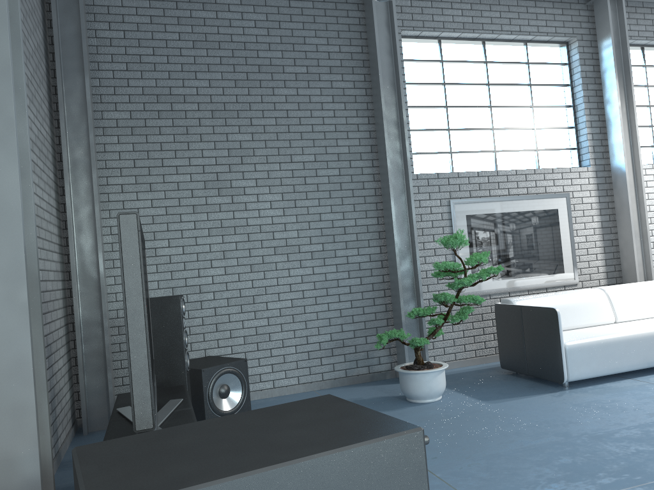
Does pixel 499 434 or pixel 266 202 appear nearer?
pixel 499 434

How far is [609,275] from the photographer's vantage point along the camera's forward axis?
6.39 metres

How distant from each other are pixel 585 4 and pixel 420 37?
2.09 m

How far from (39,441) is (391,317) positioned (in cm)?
393

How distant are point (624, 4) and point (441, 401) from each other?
16.2ft

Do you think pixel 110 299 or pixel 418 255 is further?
pixel 418 255

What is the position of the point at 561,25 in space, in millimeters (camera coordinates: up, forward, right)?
(2484, 6395, 2643)

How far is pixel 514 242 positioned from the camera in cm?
603

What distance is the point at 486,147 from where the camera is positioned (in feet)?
20.5

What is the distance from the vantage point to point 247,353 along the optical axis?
5154 mm

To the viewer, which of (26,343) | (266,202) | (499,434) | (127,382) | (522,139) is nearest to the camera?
(26,343)

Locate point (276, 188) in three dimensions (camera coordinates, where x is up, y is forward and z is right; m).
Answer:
(0.53, 5.32, -0.47)

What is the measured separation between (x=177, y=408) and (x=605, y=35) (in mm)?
6025

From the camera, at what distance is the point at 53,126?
15.5ft

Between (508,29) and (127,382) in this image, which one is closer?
(127,382)

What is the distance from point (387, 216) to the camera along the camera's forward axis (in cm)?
542

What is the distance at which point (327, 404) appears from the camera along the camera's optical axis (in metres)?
0.53

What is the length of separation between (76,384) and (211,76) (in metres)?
2.94

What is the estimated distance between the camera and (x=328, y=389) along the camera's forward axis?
17.4 feet

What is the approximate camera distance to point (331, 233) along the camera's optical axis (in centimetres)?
546

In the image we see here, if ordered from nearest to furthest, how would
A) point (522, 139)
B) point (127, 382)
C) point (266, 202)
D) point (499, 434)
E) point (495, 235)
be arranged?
1. point (499, 434)
2. point (127, 382)
3. point (266, 202)
4. point (495, 235)
5. point (522, 139)

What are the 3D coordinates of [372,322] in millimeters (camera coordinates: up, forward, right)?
(-757, 5525, 439)

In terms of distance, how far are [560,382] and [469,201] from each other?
2101mm
